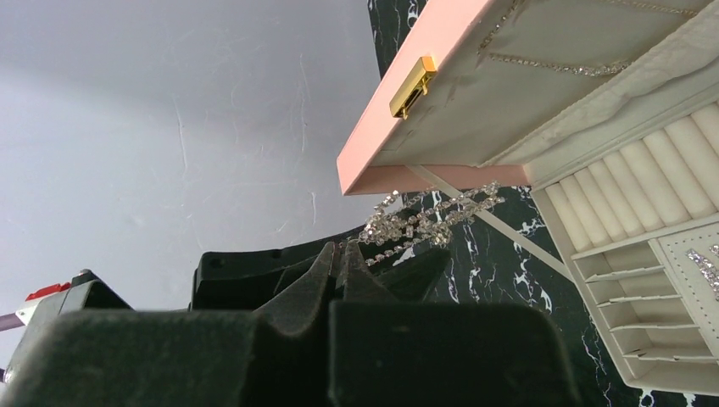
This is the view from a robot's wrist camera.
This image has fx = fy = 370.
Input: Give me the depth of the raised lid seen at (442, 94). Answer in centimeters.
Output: It's 19.0 cm away.
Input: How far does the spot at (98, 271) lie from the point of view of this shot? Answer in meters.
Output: Its depth is about 0.514 m.
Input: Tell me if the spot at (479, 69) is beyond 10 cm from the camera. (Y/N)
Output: Y
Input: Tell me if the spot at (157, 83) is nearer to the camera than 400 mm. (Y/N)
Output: N
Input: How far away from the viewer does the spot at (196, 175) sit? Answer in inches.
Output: Close to 22.1 in.
